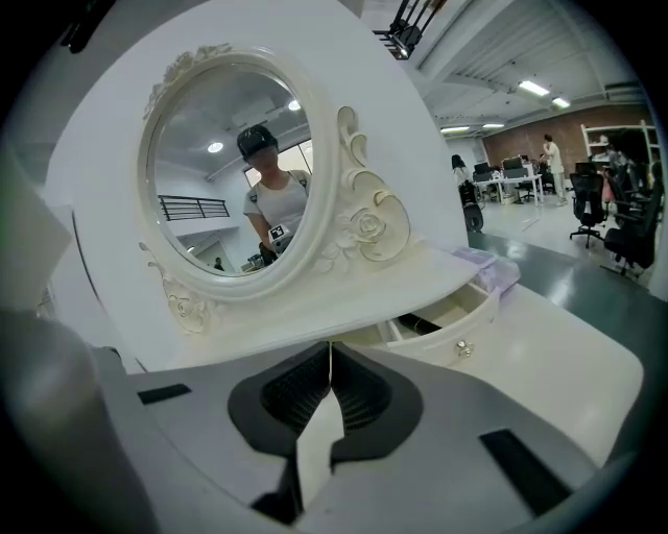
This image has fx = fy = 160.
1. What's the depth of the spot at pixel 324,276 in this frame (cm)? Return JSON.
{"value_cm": 31.9}
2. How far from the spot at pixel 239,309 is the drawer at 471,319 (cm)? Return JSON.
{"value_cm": 43.0}
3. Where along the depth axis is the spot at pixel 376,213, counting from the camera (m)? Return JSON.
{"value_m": 0.281}
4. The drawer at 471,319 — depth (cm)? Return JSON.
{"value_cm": 14.5}
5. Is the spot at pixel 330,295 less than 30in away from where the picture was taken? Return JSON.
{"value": true}
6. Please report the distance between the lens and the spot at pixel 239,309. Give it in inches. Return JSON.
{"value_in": 13.2}
